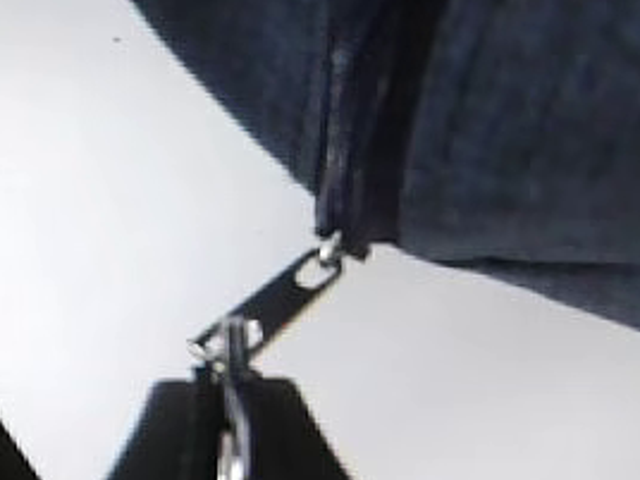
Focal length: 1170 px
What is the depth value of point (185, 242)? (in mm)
260
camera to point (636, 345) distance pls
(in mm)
243
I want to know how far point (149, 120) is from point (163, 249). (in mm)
29
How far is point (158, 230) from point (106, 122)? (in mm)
27
